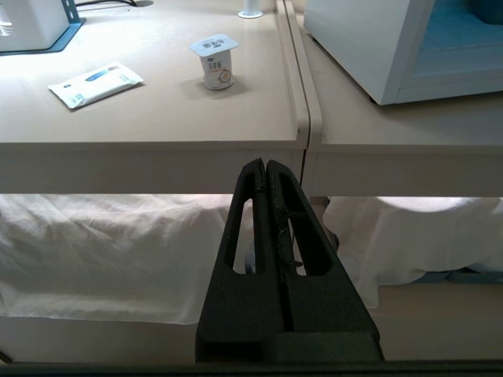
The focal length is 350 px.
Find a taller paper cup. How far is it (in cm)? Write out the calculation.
Position in the image: (213, 47)
Endpoints: (210, 36), (230, 85)
Apparent size = √((230 − 210)² + (85 − 36)²) = 53 px
True size ≈ 7.8 cm
Depth = focal length × true size / apparent size = 350 × 7.8 / 53 = 51.5 cm
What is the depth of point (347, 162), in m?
0.448
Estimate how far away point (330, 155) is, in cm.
44.4
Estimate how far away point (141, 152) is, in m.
0.449
